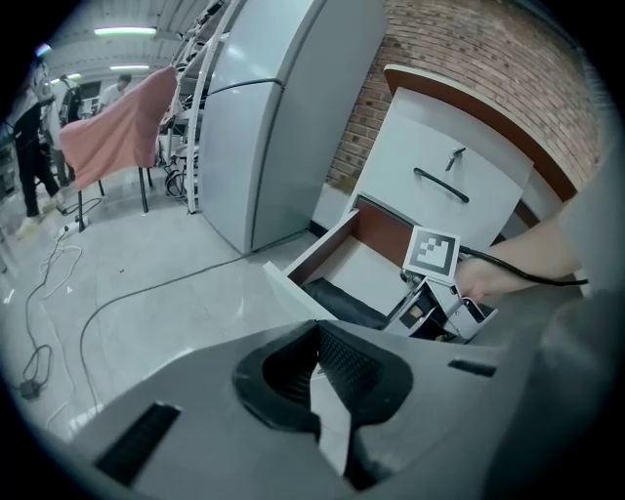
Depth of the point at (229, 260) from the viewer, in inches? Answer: 24.9 inches
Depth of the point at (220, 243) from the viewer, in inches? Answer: 27.0 inches
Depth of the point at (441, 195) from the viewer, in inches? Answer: 8.6 inches
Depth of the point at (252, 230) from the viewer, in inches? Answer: 24.1 inches
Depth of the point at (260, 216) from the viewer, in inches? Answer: 23.4 inches
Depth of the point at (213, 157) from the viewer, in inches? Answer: 20.5 inches
